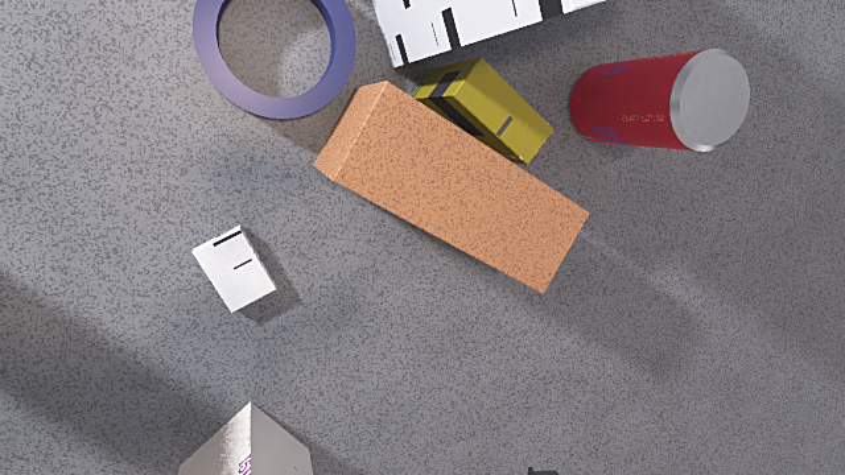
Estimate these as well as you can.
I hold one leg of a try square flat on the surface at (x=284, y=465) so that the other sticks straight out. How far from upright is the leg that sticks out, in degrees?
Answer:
90
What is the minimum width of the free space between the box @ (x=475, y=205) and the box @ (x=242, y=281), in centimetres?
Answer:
6.9
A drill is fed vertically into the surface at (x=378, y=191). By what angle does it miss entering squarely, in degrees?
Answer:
0
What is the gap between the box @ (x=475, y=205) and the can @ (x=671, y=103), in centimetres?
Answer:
7.1
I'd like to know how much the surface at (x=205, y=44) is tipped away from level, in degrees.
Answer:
0
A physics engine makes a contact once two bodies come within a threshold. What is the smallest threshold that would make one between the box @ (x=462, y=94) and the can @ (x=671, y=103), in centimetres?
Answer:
6.8
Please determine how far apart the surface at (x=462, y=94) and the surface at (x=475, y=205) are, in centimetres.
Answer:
6.9
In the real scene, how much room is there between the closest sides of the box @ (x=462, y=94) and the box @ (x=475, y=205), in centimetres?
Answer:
0.5
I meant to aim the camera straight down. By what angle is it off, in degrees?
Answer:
22
